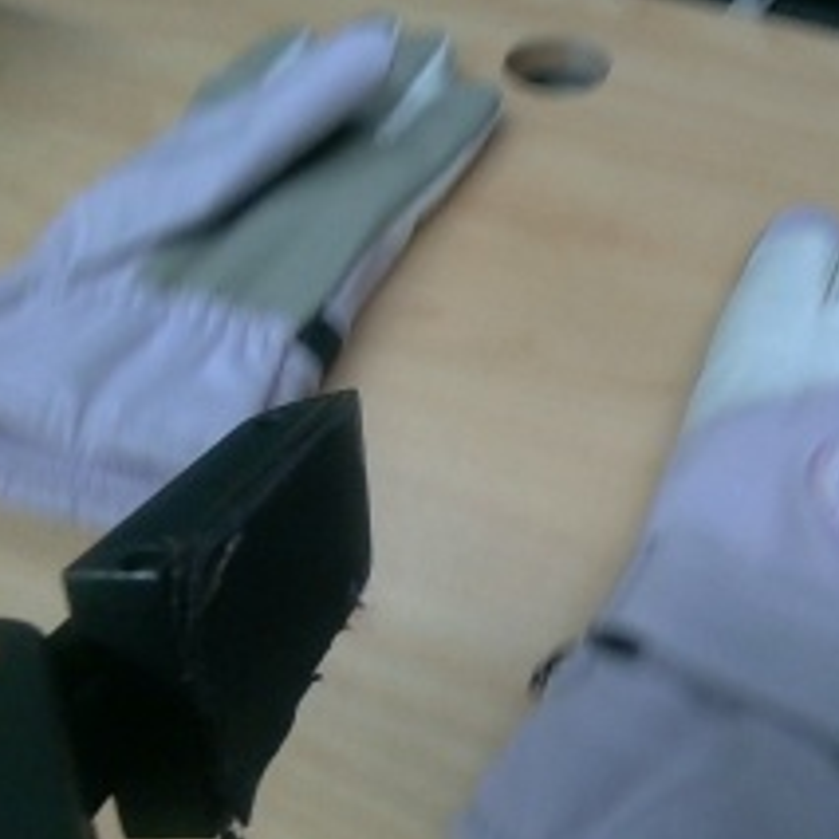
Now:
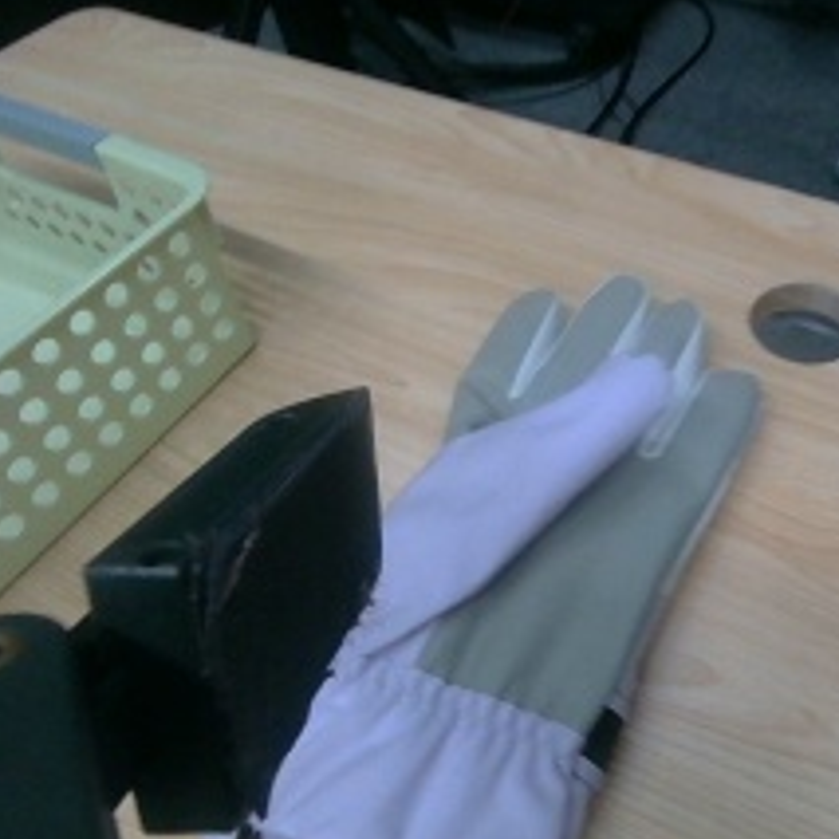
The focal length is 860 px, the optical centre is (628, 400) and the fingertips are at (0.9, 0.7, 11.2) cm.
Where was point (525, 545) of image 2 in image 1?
[245, 192]
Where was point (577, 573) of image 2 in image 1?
[299, 219]
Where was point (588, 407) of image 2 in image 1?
[311, 69]
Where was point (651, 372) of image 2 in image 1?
[374, 41]
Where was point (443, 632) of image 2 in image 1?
[159, 261]
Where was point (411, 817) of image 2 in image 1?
[108, 379]
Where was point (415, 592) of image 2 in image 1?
[129, 224]
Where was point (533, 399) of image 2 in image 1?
[271, 86]
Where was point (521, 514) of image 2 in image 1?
[238, 156]
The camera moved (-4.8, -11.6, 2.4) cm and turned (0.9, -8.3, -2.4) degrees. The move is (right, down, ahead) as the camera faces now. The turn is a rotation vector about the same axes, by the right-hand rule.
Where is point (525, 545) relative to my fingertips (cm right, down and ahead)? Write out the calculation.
In image 1: (245, 192)
Lens distortion: small
Corrected for the turn = (245, 192) rotated by (-0.9, 8.3, 2.4) degrees = (395, 204)
Shift in y = 204 - 545 = -341 px
Pixels from centre = 204 - 400 = -196 px
Depth = (focal length * move down - pixels from centre * move ahead) / shift = (860 * (-11.6) - (-196) * 2.4) / (-341) = (-9976 - (-470.4)) / (-341) = -9505.6 / (-341) = 27.9 cm
Right of the camera = (x - centre x) * depth / focal length = (525 - 628) * 27.9 / 860 = -3.3 cm
Down from the camera = (y - centre y) * depth / focal length = (545 - 400) * 27.9 / 860 = 4.7 cm
From the fingertips = (right, down, depth) - fingertips = (-3.3, 4.7, 27.9) - (0.9, 0.7, 11.2) = (-4.2, 4.0, 16.7) cm
Is that point where the fingertips would close? no
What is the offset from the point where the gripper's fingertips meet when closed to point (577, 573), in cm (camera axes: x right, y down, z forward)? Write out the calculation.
In image 1: (299, 219)
Lens distortion: small
Corrected for the turn = (299, 219) rotated by (-0.9, 8.3, 2.4) degrees = (443, 230)
Shift in y = 230 - 573 = -343 px
Pixels from centre = 230 - 400 = -170 px
Depth = (focal length * move down - pixels from centre * move ahead) / shift = (860 * (-11.6) - (-170) * 2.4) / (-343) = (-9976 - (-408)) / (-343) = -9568 / (-343) = 27.9 cm
Right of the camera = (x - centre x) * depth / focal length = (577 - 628) * 27.9 / 860 = -1.7 cm
Down from the camera = (y - centre y) * depth / focal length = (573 - 400) * 27.9 / 860 = 5.6 cm
From the fingertips = (right, down, depth) - fingertips = (-1.7, 5.6, 27.9) - (0.9, 0.7, 11.2) = (-2.6, 4.9, 16.7) cm
Is that point where the fingertips would close? no
